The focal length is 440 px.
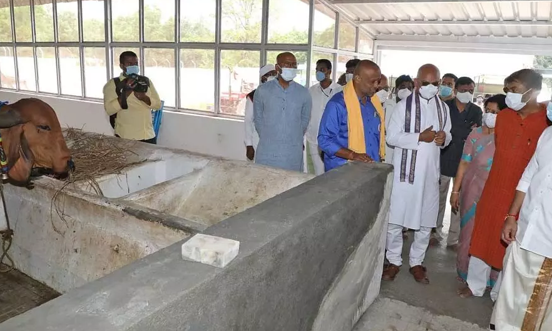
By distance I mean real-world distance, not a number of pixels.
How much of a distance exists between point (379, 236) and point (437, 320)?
727 millimetres

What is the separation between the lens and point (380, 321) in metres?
2.90

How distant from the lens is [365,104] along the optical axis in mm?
3214

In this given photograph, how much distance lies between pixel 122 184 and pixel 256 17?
458cm

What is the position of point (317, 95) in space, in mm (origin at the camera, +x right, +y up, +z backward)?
(499, 837, -5228)

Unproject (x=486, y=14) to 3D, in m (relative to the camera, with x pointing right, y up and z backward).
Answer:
(3.21, 2.29, -6.59)

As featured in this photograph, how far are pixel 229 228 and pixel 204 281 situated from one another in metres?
0.41

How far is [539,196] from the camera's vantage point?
7.44 feet

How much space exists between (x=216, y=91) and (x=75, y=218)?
5.38 metres

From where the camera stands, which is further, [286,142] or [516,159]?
[286,142]

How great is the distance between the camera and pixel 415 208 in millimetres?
3327

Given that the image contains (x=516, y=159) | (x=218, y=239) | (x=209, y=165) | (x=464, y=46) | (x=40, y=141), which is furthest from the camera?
(x=464, y=46)

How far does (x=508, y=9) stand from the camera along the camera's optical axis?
616 cm

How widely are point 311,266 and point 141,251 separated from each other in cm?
94

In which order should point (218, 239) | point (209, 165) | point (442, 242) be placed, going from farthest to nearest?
point (442, 242) → point (209, 165) → point (218, 239)

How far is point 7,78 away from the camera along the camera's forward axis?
38.0 feet

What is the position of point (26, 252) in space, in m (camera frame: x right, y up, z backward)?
(-1.68, -0.59, -3.00)

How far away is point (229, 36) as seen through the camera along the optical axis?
7453 mm

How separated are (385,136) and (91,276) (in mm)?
2331

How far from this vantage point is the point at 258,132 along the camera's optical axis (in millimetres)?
4069

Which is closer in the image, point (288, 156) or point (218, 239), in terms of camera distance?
point (218, 239)

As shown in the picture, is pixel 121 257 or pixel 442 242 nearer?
pixel 121 257

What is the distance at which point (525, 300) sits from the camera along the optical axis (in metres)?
2.41
